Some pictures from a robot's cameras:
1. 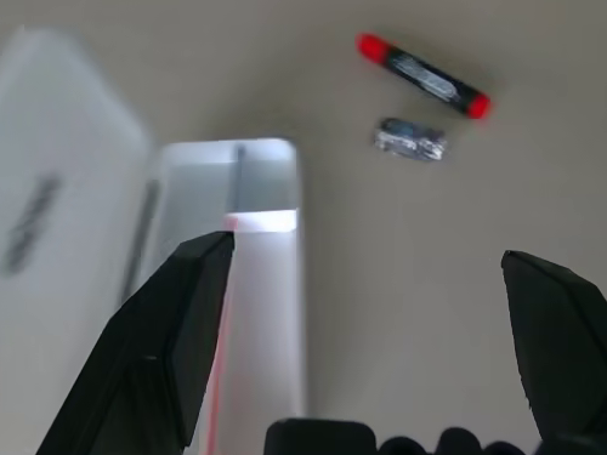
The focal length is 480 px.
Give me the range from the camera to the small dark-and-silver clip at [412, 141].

approx. 294 mm

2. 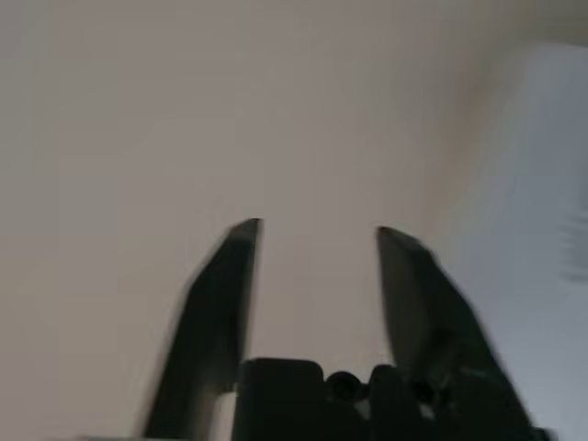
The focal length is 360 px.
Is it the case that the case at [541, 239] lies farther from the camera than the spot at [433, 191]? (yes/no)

no

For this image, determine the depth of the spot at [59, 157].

approx. 239 mm

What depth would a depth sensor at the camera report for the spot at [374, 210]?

approx. 170 mm

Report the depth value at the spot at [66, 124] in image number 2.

approx. 257 mm

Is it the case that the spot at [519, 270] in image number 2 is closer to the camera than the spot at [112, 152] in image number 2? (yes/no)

yes

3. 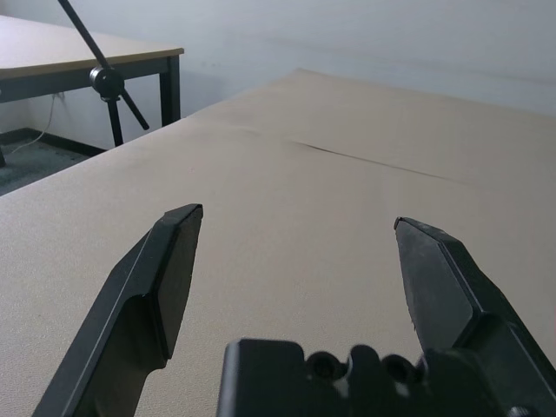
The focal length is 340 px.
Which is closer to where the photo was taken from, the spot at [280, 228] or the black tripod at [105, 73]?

the spot at [280, 228]

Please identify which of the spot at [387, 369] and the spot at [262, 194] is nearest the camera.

the spot at [387, 369]

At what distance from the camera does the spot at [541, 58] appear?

approx. 929 mm

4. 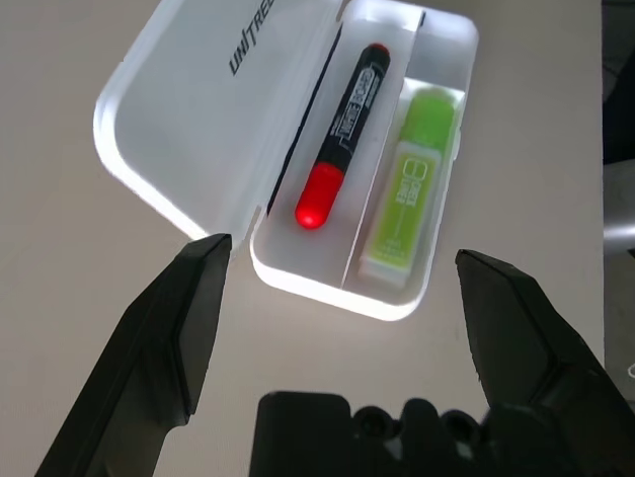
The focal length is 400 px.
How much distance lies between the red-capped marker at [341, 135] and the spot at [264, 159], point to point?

approx. 43 mm

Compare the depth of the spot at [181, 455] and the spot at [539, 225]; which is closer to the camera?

the spot at [181, 455]

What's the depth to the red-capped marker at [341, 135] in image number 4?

approx. 211 mm

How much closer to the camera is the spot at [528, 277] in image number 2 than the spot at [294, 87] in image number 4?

79 mm

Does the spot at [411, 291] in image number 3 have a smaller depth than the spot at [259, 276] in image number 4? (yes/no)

yes

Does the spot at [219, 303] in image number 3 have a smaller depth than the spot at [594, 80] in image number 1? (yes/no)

yes

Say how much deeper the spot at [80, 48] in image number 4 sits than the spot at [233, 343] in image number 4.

approx. 85 mm

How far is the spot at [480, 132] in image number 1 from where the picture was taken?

approx. 307 mm

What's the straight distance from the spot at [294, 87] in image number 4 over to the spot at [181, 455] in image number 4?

approx. 187 mm

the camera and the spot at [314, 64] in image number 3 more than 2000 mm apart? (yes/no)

no

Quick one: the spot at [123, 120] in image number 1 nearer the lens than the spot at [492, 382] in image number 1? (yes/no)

no

